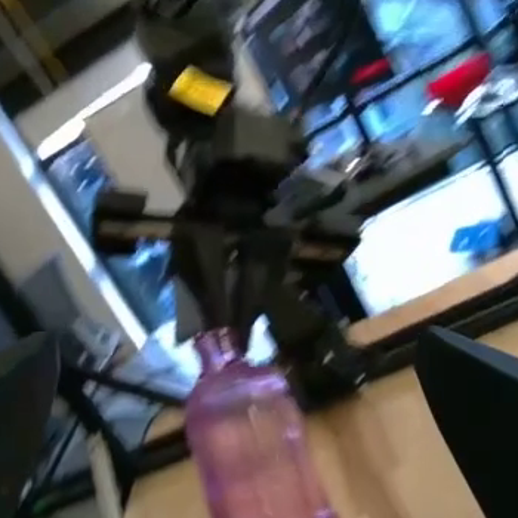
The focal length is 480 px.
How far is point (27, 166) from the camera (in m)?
3.772
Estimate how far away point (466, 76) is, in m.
2.515
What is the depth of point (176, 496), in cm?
72.2
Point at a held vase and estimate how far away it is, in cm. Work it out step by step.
Location: (250, 429)
Endpoints: (191, 456), (304, 422)
Size in pixels = √((304 − 191)² + (456 − 422)²) = 118 px
Real size ≈ 6.3 cm
Distance = focal length × real size ÷ size in pixels = 480 × 6.3 ÷ 118 = 25.6 cm
